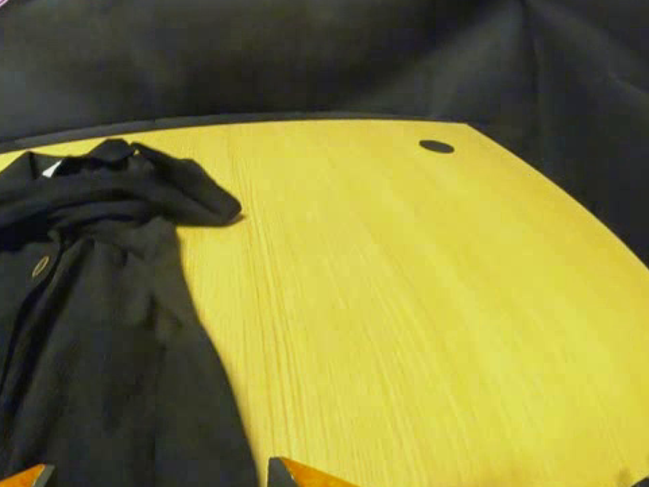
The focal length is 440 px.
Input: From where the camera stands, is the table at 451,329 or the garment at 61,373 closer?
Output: the garment
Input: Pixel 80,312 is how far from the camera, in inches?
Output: 10.0 in
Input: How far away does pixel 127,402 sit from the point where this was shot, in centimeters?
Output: 20.0 cm
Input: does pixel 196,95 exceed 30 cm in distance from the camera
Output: yes
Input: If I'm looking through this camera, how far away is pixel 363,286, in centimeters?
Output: 33.7 cm
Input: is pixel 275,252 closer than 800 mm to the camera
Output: yes
